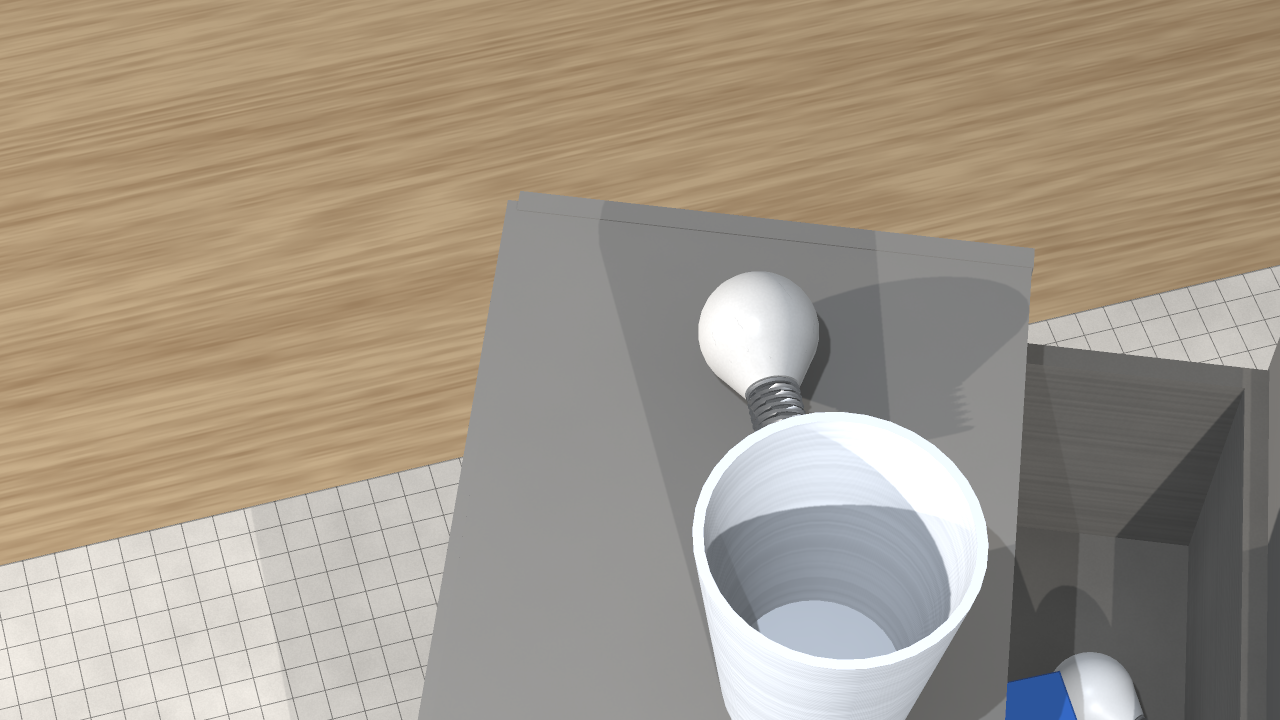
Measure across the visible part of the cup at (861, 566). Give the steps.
Real size ≈ 7.8 cm
Endpoints: (697, 566), (986, 566)
Size in the image = 986 - 697 = 289 px
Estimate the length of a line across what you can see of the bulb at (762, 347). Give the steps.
Real size ≈ 3.5 cm
Endpoints: (709, 366), (818, 328)
Size in the image = √((818 - 709)² + (366 - 328)²) = 115 px
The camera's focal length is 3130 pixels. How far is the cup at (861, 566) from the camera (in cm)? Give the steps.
Distance from the camera = focal length · real size / size in the image = 3130 · 7.8 / 289 = 84.5 cm
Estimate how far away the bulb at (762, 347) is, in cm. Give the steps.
Distance from the camera = focal length · real size / size in the image = 3130 · 3.5 / 115 = 95.3 cm
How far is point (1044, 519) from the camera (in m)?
1.112
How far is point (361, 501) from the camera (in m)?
1.457
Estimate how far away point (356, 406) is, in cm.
248.0
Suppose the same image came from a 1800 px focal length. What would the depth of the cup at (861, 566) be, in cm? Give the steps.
Distance from the camera = focal length · real size / size in the image = 1800 · 7.8 / 289 = 48.6 cm
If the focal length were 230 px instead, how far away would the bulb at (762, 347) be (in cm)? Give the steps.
Distance from the camera = focal length · real size / size in the image = 230 · 3.5 / 115 = 7.0 cm
